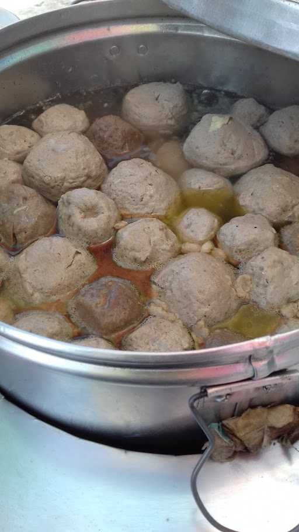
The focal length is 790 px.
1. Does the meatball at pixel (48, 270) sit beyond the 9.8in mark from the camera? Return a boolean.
True
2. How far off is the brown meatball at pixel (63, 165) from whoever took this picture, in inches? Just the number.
26.1
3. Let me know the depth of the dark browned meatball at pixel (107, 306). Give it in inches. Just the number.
23.3
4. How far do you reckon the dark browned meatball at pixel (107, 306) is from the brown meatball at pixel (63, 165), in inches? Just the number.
5.6
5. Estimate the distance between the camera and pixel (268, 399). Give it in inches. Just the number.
22.3
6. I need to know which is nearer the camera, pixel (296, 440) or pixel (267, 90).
pixel (296, 440)
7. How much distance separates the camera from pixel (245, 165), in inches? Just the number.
27.6
